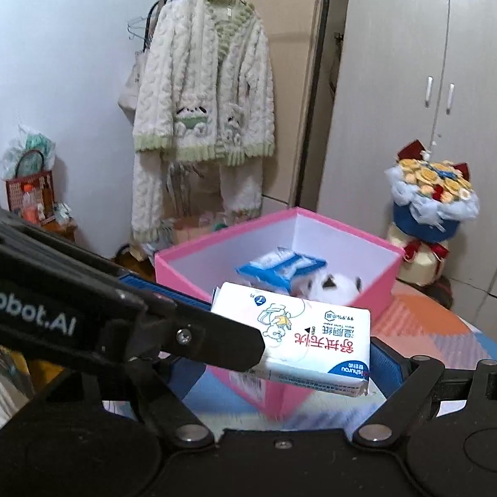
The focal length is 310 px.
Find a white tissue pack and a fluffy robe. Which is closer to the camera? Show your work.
White tissue pack: at (304, 337), depth ≈ 12.9 cm
Fluffy robe: at (204, 116), depth ≈ 92.9 cm
Depths: 12.9 < 92.9
Answer: white tissue pack
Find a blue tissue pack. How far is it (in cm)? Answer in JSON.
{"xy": [279, 268], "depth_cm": 40.6}
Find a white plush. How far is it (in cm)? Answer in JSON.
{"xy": [333, 287], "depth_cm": 40.1}
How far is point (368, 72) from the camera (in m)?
0.854
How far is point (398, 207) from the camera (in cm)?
77.3
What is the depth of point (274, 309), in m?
0.137
